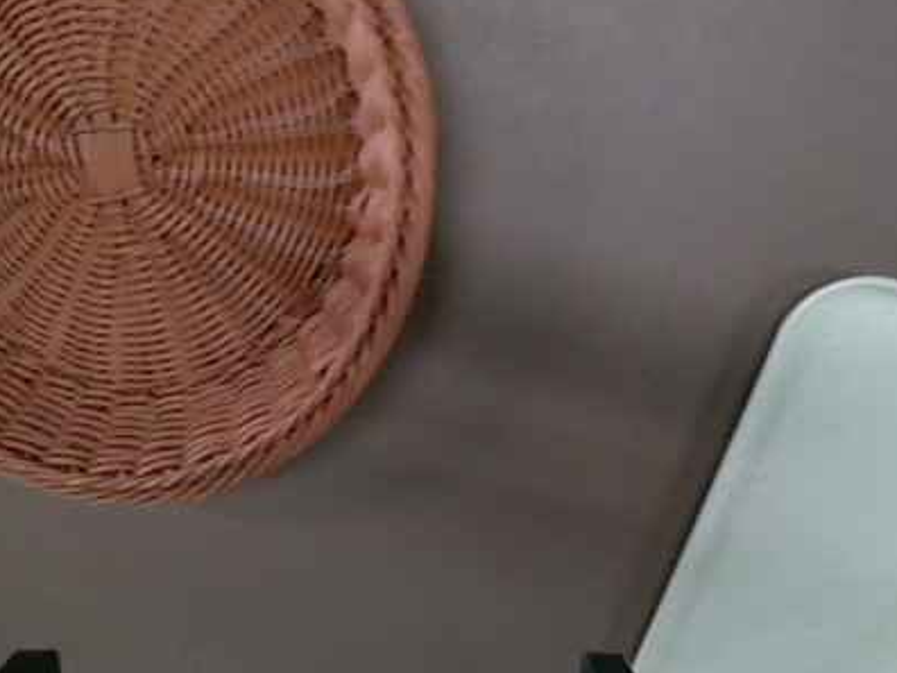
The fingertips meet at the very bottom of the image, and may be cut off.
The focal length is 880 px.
Prompt: In order to align with the tray @ (886, 529), should the arm translate left or right?
Response: right

Prompt: How far in front of the tool tip does the tray @ (886, 529) sit along the approach axis, ignoring sideways offset?
Response: 21.7 cm

